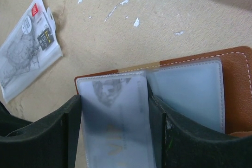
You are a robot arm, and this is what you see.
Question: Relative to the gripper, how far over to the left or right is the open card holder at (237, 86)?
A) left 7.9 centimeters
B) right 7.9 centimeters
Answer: B

